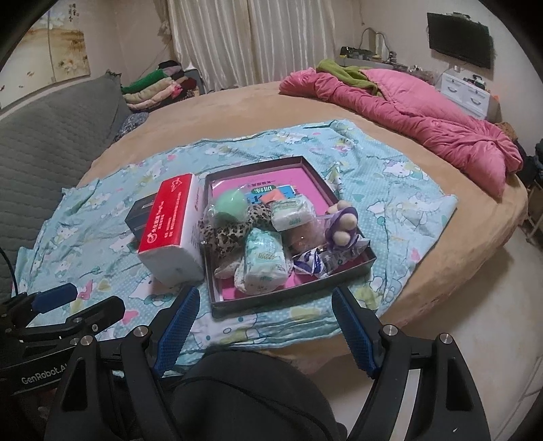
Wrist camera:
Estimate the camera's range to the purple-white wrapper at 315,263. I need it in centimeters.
27.1 cm
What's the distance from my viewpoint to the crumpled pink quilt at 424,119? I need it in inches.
20.1 in
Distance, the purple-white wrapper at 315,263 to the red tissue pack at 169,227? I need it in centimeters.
20.5 cm
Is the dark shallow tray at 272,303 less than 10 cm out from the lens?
no
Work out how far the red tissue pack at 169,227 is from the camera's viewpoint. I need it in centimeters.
27.0 cm
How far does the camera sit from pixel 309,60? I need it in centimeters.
227.8 cm
